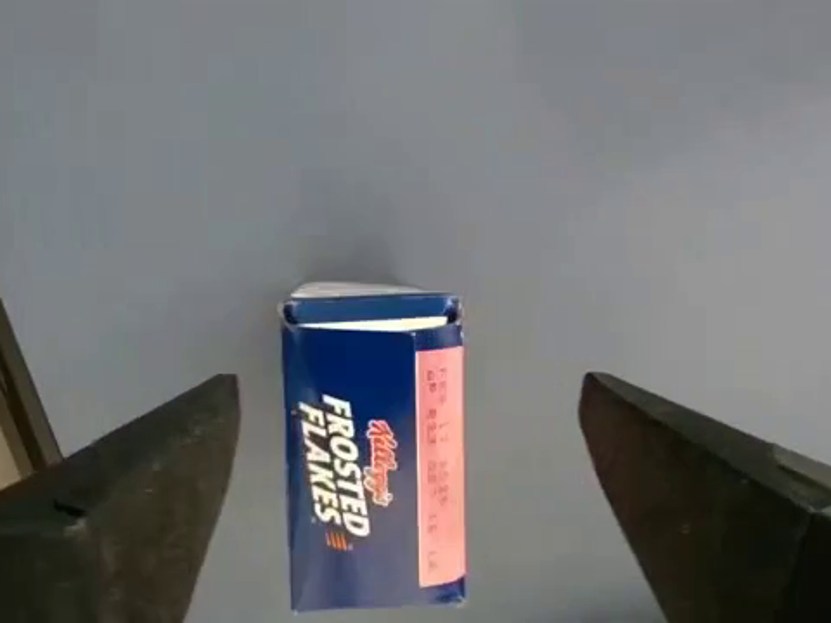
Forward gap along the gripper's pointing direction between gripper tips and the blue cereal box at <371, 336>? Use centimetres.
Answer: 2.2 centimetres more.
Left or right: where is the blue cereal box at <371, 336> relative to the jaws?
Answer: The answer is left.
